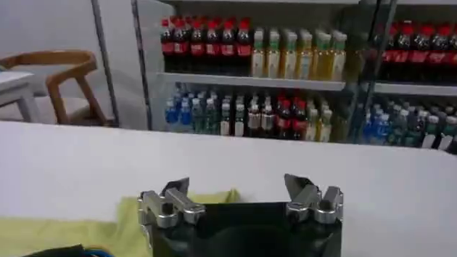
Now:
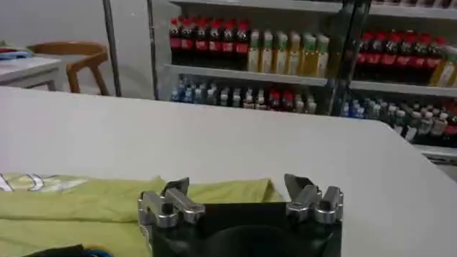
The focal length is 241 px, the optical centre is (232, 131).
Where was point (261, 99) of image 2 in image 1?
[268, 108]
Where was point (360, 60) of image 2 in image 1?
[385, 59]
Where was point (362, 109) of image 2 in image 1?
[386, 116]
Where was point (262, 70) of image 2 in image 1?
[269, 74]
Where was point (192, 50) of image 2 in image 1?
[187, 55]
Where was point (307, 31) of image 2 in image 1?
[319, 28]
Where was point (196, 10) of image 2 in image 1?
[190, 9]
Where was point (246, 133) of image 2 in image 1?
[254, 187]
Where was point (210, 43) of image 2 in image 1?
[207, 46]
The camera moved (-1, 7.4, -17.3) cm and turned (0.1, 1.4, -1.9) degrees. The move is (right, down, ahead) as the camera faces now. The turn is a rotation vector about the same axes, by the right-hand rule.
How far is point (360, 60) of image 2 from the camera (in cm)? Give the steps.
In image 1: (385, 59)
Lens distortion: small
Without the rotation = (385, 59) rotated by (-0.1, -1.4, 1.9) degrees = (379, 65)
Disparity in x = 379 − 360 = 19 px
Pixels from centre = 379 − 232 = 147 px
Depth = (focal length × move right − pixels from centre × move ahead) ÷ disparity = (241 × (-1) − 147 × (-17.3)) ÷ 19 = (-241 − (-2543.1)) ÷ 19 = 2302.1 ÷ 19 = 121.2 cm
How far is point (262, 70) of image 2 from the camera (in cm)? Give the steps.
In image 1: (269, 74)
Lens distortion: small
Without the rotation = (269, 74) rotated by (-0.1, -1.4, 1.9) degrees = (265, 76)
Disparity in y = 76 − 70 = 6 px, too small to triangulate
Estimated depth ≈ 130.2 cm
